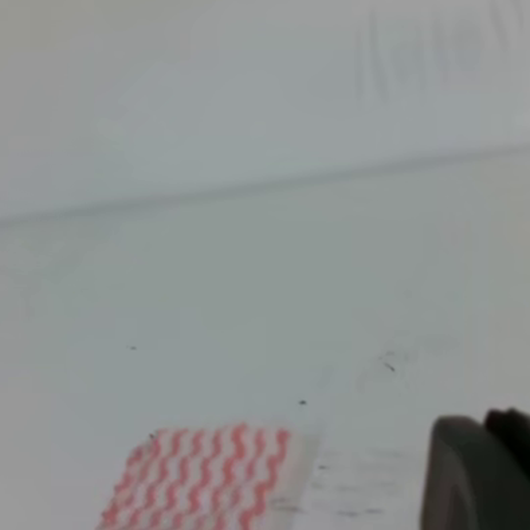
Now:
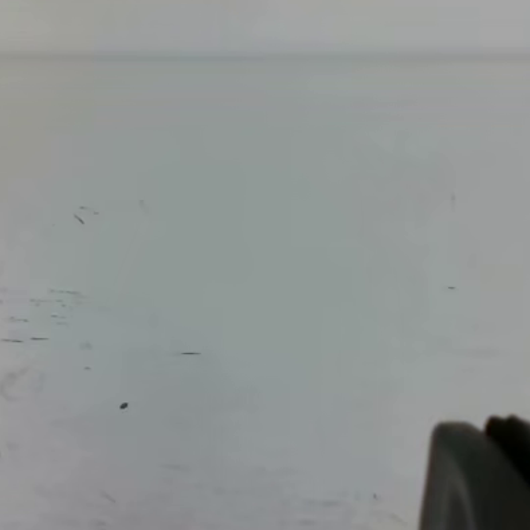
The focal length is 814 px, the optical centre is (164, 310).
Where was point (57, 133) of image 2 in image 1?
[350, 271]
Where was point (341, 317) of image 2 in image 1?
out of view
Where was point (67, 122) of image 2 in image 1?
[358, 257]
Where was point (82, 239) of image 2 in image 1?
[395, 392]
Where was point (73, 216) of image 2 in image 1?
[381, 366]
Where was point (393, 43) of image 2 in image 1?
out of view
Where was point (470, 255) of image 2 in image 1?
out of view
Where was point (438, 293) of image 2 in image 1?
out of view
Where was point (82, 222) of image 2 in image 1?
[392, 372]
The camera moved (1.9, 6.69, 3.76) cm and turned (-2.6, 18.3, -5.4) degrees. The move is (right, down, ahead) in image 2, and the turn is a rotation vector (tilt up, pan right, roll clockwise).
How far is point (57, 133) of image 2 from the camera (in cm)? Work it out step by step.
Match in image 1: (350, 271)
Lens distortion: small
With the camera's turn undone = (350, 271) rotated by (2.6, -18.3, 5.4) degrees = (92, 240)
Parallax in y = 240 - 133 = 107 px
Pixels from centre = 240 - 310 = -70 px
Depth = (focal length · move down - pixels from centre · move ahead) / parallax = (814 · 6.69 - (-70) · 3.76) / 107 = (5445.66 - (-263.2)) / 107 = 5708.86 / 107 = 53.4 cm
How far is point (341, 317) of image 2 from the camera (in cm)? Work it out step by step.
Match in image 1: out of view, so can't triangulate
Estimated depth ≈ 37.1 cm
